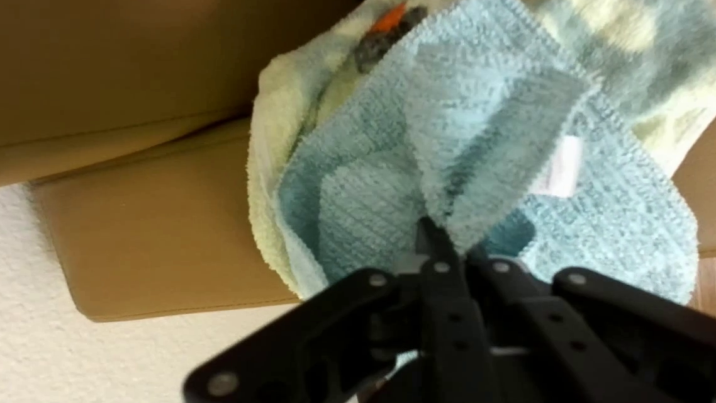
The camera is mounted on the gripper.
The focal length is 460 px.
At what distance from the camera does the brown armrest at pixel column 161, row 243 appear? 262 mm
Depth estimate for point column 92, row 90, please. 183 mm
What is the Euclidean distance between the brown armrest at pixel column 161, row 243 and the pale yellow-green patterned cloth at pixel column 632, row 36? 249 mm
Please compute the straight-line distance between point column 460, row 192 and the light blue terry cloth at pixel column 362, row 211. 39 mm
